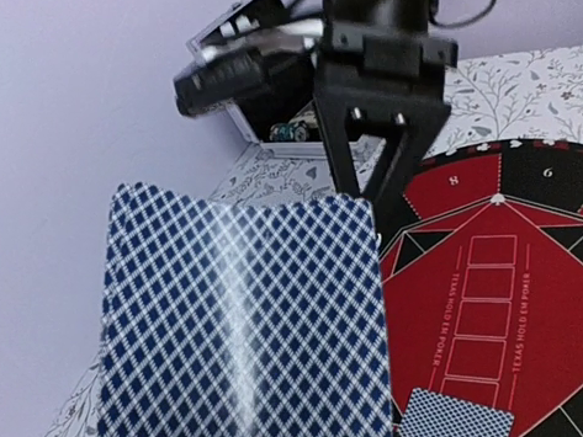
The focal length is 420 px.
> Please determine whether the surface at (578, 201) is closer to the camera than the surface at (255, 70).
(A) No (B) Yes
(A) No
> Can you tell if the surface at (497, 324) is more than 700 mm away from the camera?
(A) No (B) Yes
(A) No
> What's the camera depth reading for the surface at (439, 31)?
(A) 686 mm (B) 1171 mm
(A) 686 mm
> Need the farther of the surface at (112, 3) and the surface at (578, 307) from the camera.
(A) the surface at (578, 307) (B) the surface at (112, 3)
(B) the surface at (112, 3)
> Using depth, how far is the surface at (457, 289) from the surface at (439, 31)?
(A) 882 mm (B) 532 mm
(B) 532 mm
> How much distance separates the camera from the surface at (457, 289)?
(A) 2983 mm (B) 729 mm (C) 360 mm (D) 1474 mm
(C) 360 mm
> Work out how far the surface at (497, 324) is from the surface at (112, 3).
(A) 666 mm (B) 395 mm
(A) 666 mm
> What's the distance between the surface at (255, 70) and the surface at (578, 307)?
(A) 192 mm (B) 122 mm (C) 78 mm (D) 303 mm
(D) 303 mm
